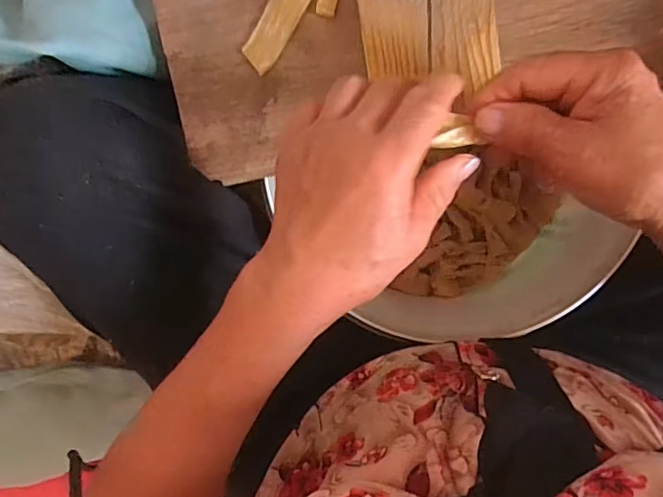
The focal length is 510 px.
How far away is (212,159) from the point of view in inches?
15.66

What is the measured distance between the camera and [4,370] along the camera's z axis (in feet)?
1.29

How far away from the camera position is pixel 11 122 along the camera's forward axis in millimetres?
317

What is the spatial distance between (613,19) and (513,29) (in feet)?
0.23

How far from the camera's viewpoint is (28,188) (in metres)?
0.32

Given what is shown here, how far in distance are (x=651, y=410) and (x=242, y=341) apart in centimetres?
26.9

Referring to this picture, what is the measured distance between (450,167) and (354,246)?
6.7 cm

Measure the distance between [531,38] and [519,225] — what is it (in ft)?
0.83

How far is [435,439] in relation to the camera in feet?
0.91

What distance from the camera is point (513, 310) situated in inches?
17.59

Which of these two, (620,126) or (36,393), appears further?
(36,393)

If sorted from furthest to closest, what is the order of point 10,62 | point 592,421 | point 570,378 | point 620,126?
point 10,62, point 570,378, point 592,421, point 620,126

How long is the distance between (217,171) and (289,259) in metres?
0.17

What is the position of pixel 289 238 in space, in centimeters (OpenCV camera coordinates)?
(-2.0, -0.4, 25.7)

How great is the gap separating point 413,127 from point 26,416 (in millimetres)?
381

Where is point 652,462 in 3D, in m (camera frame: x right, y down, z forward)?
(0.143, 0.095, 0.217)

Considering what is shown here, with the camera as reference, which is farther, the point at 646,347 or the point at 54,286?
the point at 646,347

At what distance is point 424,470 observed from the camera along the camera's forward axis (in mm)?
271

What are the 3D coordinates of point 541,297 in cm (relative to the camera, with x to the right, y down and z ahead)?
(18.7, 4.5, 44.8)

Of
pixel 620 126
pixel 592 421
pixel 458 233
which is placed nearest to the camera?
pixel 620 126

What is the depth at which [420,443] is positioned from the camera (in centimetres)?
28.4

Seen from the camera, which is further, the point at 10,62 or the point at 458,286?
the point at 458,286

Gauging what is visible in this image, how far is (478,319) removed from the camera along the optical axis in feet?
1.49
